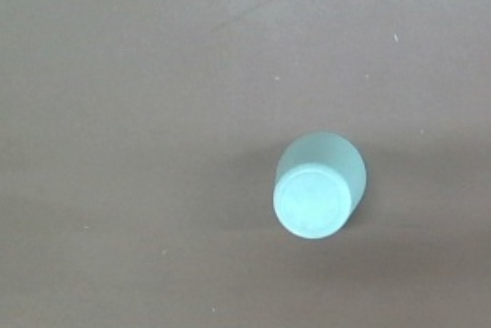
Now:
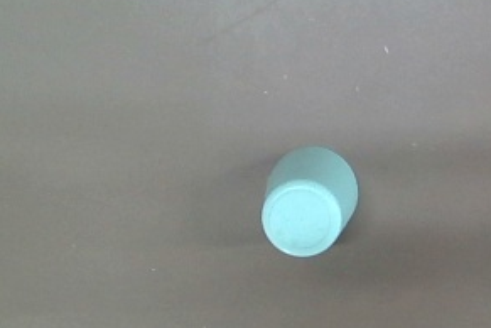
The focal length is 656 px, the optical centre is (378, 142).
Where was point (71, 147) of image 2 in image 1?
[85, 130]
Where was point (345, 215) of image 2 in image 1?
[354, 199]
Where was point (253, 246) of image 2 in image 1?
[263, 229]
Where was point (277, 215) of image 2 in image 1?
[288, 197]
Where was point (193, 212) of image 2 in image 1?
[203, 195]
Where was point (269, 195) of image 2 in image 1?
[280, 178]
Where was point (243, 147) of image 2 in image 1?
[254, 132]
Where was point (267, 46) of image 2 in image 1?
[279, 33]
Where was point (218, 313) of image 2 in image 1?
[227, 295]
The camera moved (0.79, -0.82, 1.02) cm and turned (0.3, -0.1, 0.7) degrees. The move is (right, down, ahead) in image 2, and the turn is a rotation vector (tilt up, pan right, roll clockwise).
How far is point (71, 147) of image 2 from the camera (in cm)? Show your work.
Match in image 1: (85, 130)
Lens distortion: small
With the camera's turn undone = (85, 130) rotated by (-0.3, 0.1, -0.7) degrees = (86, 137)
Parallax in x = 86 - 71 = 15 px
Pixels from centre = 86 - 378 = -292 px
Depth = (focal length * move right - pixels from centre * move ahead) / parallax = (656 * 0.79 - (-292) * 1.02) / 15 = (518.24 - (-297.84)) / 15 = 816.08 / 15 = 54.4 cm
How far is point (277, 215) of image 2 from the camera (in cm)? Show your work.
Match in image 1: (288, 197)
Lens distortion: small
With the camera's turn undone = (288, 197) rotated by (-0.3, 0.1, -0.7) degrees = (290, 202)
Parallax in x = 290 - 277 = 13 px
Pixels from centre = 290 - 378 = -88 px
Depth = (focal length * move right - pixels from centre * move ahead) / parallax = (656 * 0.79 - (-88) * 1.02) / 13 = (518.24 - (-89.76)) / 13 = 608 / 13 = 46.8 cm
